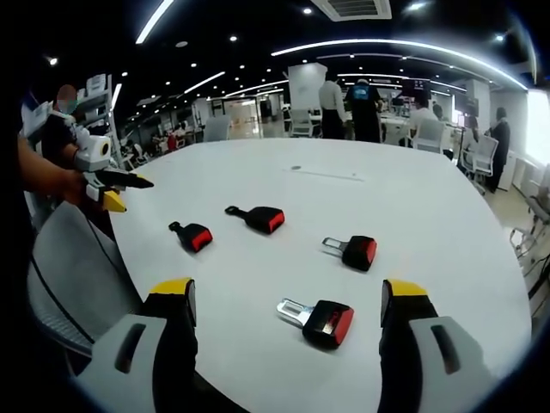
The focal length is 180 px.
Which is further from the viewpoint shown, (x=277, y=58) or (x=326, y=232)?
(x=277, y=58)

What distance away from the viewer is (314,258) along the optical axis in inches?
11.21

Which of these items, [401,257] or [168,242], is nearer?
[401,257]

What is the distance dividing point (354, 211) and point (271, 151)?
76.1 cm

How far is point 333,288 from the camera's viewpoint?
0.744 feet

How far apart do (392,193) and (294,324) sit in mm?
438

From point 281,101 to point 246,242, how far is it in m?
6.137

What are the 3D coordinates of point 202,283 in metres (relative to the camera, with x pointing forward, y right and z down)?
(0.253, -0.125, 0.128)

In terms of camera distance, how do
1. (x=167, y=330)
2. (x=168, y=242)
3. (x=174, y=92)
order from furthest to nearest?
(x=174, y=92)
(x=168, y=242)
(x=167, y=330)

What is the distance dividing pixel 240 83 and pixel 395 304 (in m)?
7.203

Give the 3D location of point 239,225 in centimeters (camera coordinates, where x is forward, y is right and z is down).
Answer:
(39.3, -9.0, 4.9)

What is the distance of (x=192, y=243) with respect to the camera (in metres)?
0.307

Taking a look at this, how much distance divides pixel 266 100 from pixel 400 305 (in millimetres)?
6528

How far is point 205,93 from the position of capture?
5.461 meters

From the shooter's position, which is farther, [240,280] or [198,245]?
[198,245]

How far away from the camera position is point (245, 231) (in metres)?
0.370

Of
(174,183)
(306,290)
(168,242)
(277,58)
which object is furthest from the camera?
(277,58)

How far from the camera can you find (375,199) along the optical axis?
16.97 inches

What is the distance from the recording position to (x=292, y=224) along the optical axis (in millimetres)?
377

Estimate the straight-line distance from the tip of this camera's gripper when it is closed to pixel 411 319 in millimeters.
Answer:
95

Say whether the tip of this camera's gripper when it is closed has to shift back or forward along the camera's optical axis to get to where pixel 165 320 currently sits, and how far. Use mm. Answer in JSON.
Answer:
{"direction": "back", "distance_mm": 46}

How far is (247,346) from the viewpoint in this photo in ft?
0.533

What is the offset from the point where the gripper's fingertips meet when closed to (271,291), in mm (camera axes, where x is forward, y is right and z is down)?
(111, -16, 62)

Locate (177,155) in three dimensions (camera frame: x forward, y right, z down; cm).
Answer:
(146.7, -96.2, -45.1)

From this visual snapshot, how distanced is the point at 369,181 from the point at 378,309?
43.9cm

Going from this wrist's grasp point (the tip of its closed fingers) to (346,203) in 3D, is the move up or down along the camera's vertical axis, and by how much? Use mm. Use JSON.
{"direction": "up", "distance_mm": 62}

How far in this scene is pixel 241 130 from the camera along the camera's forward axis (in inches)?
213.98
